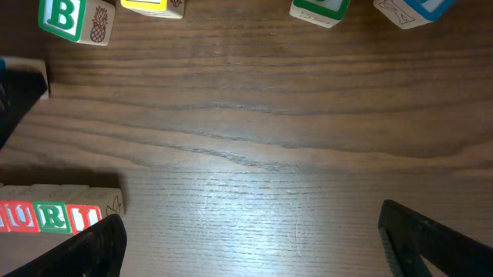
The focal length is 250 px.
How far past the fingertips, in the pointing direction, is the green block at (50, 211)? 87 millimetres
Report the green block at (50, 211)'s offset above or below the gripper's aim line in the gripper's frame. down by 69 millimetres
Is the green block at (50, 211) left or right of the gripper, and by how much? left by 160 millimetres
